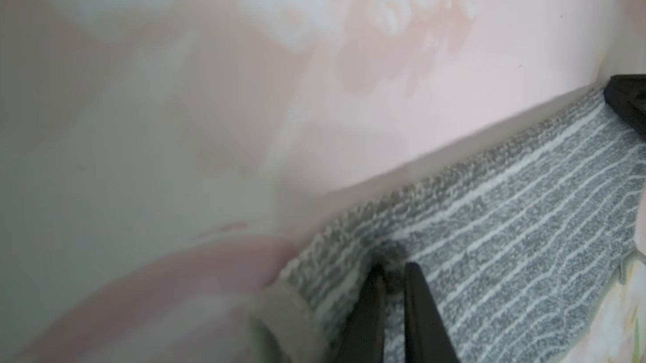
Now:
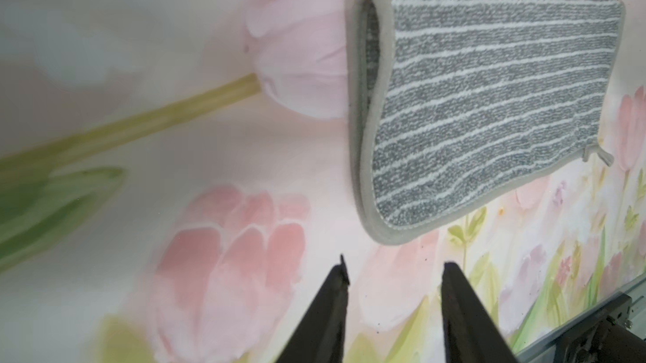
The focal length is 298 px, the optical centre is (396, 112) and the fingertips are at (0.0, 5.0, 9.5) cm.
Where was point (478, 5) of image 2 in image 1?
[462, 209]
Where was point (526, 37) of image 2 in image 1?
[541, 192]
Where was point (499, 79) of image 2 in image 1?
[514, 264]
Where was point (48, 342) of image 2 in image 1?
out of view
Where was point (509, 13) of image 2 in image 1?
[513, 187]
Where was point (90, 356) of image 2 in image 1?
out of view
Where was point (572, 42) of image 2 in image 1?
[601, 158]
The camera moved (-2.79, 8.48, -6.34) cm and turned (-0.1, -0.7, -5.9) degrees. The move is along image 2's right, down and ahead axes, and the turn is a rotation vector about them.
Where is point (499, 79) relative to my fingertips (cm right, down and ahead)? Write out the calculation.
Match in image 1: (514, 264)
Lens distortion: small
With the camera's turn undone = (514, 264) rotated by (0.1, 0.7, 5.9) degrees = (502, 276)
Shift in y = 276 - 79 = 197 px
Pixels from centre = 276 - 112 = 164 px
Depth = (focal length * move down - pixels from centre * move ahead) / shift = (298 * 8.48 - 164 * (-6.34)) / 197 = (2527.04 - (-1039.76)) / 197 = 3566.8 / 197 = 18.1 cm
Right of the camera = (x - centre x) * depth / focal length = (499 - 396) * 18.1 / 298 = 6.3 cm
Down from the camera = (y - centre y) * depth / focal length = (79 - 112) * 18.1 / 298 = -2.0 cm
From the fingertips = (right, down, depth) - fingertips = (6.3, -2.0, 18.1) - (0.0, 5.0, 9.5) = (6.3, -7.0, 8.6) cm
Is that point where the fingertips would close? no
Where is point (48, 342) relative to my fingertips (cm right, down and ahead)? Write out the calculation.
Match in image 1: out of view, so can't triangulate
Estimated depth ≈ 9.5 cm
Right of the camera ≈ -11.1 cm
Down from the camera ≈ 6.9 cm
From the fingertips = (right, down, depth) - fingertips = (-11.1, 6.9, 9.5) - (0.0, 5.0, 9.5) = (-11.1, 1.9, 0.0) cm
Is that point where the fingertips would close? no
